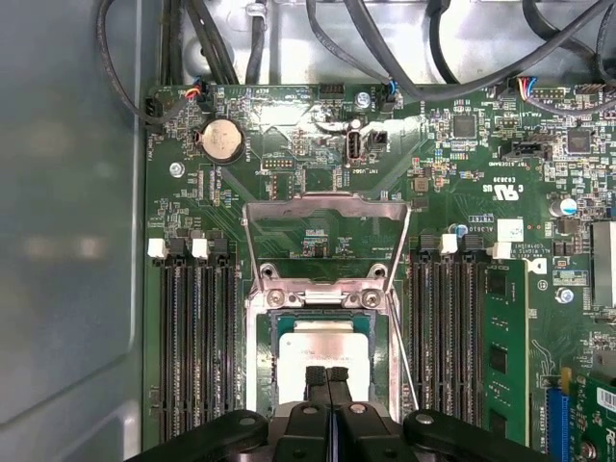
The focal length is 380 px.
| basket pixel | no basket in view |
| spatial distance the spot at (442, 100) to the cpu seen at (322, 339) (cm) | 13 |
